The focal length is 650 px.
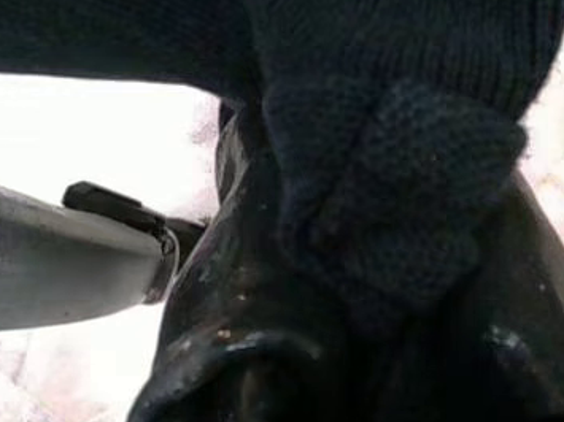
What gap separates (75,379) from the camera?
816 mm

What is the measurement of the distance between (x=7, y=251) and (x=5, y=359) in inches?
22.36

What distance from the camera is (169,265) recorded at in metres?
0.52

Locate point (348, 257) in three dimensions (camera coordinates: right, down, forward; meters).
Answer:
(0.006, 0.004, 0.059)

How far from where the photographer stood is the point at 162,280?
50.0 cm

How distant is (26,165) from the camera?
0.84 metres

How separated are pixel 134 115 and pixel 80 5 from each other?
2.573 ft

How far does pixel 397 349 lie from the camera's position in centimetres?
6.0

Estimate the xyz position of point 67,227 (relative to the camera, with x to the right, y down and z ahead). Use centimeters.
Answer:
(-11.8, 0.9, 37.1)

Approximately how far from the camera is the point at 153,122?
2.714 ft

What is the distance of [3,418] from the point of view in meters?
0.82

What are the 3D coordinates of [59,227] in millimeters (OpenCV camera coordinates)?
(-119, 9, 362)

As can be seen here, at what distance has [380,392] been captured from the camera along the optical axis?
2.38 inches

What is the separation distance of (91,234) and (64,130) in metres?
0.48

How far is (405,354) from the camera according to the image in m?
0.06
